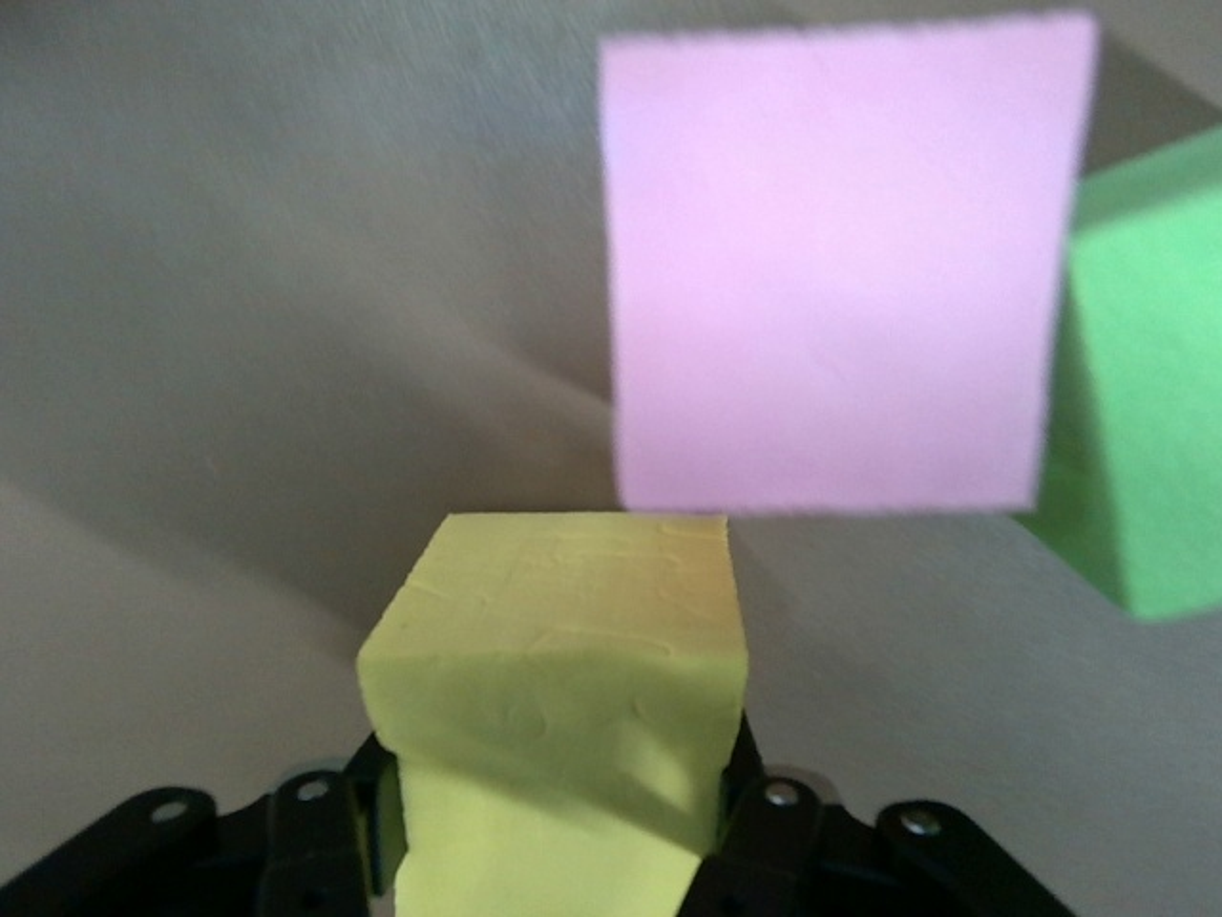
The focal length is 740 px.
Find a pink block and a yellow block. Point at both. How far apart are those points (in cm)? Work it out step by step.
Pink block: pixel (837, 205), depth ≈ 9.6 cm
Yellow block: pixel (554, 667), depth ≈ 11.5 cm
Difference across the image ≈ 7.6 cm
Depth difference = 11.5 - 9.6 = 1.9 cm
Total distance = √(difference across the image² + depth difference²) = √(7.6² + 1.9²) = 7.8 cm
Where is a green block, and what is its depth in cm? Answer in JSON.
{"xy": [1131, 491], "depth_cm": 10.5}
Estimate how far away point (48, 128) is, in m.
0.159
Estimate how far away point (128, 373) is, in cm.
17.4
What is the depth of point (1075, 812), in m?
0.192
